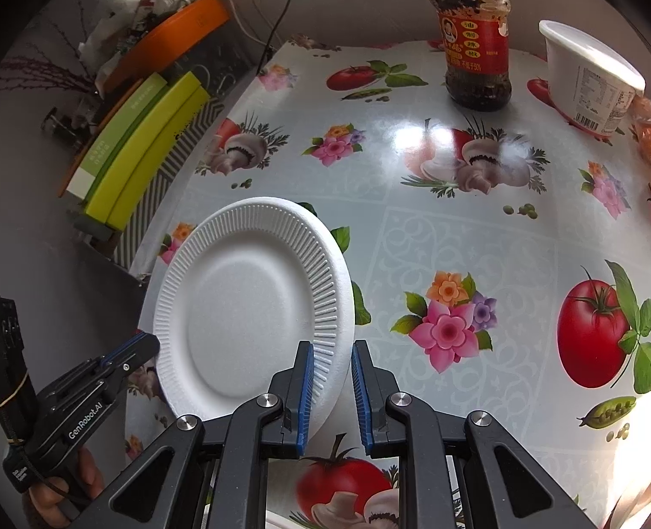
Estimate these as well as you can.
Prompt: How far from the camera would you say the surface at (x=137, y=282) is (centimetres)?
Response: Seen from the camera, the surface at (x=137, y=282) lies at a depth of 29.5cm.

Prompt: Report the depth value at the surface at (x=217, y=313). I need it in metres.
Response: The estimated depth of the surface at (x=217, y=313) from the camera is 0.175m.

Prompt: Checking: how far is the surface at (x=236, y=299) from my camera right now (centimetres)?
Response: The range from the camera to the surface at (x=236, y=299) is 17.0cm.

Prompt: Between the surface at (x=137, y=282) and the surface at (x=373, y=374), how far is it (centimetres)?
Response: The surface at (x=137, y=282) lies at a distance from the surface at (x=373, y=374) of about 34.4cm.

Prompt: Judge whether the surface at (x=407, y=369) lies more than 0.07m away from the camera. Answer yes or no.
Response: Yes

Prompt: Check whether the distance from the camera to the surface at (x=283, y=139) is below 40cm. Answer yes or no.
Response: Yes

